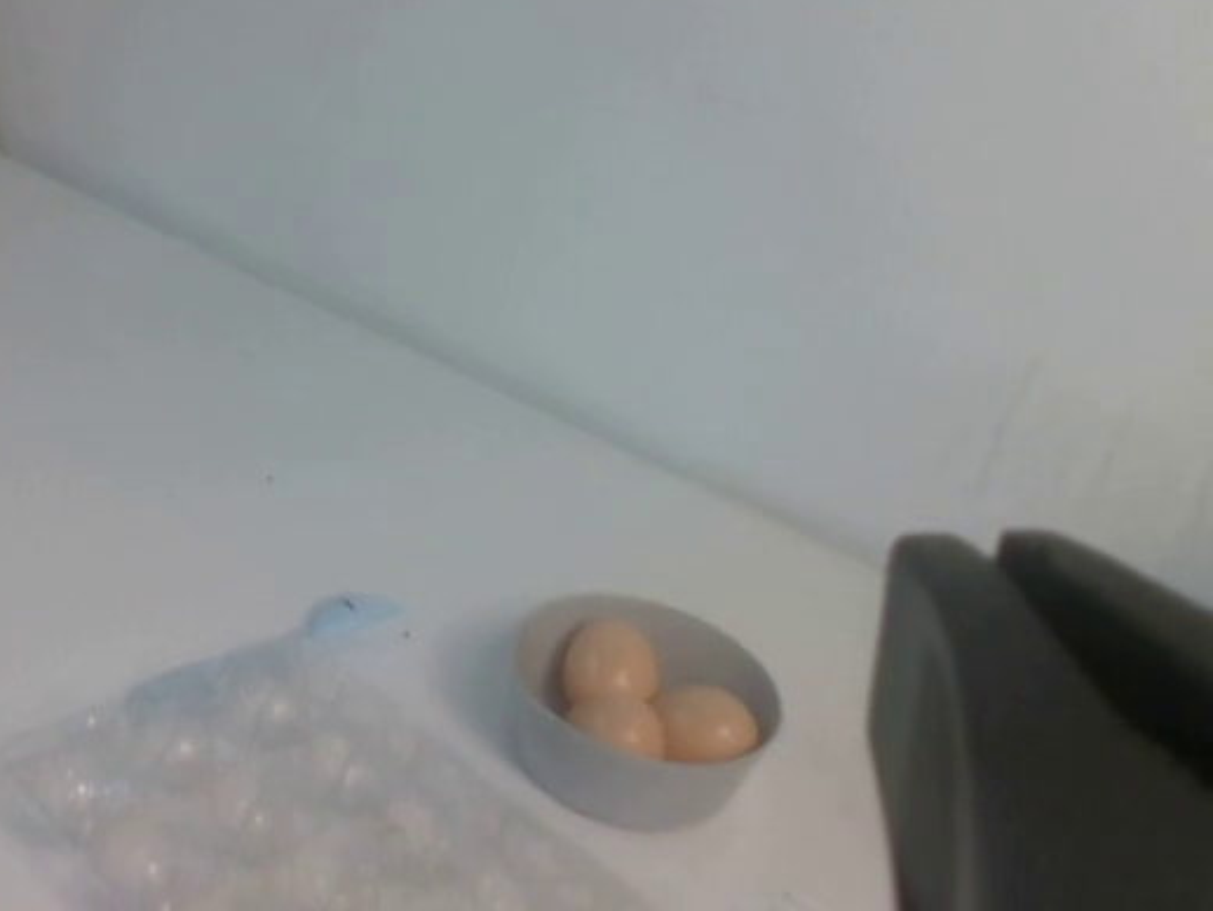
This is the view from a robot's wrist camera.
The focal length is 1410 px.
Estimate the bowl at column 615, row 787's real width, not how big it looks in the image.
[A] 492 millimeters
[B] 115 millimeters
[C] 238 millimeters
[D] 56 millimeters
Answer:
[B] 115 millimeters
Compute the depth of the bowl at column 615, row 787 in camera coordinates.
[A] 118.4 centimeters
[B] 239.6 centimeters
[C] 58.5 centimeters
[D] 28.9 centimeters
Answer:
[C] 58.5 centimeters
